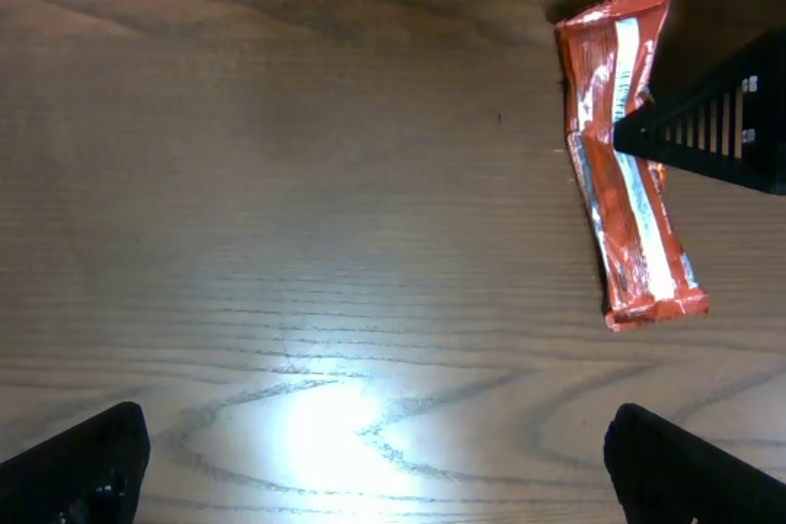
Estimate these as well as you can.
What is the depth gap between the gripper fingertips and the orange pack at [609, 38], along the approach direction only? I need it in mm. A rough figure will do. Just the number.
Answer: 200
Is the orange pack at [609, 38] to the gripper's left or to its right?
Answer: right
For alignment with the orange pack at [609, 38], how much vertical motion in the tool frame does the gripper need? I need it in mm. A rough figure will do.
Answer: up by 70
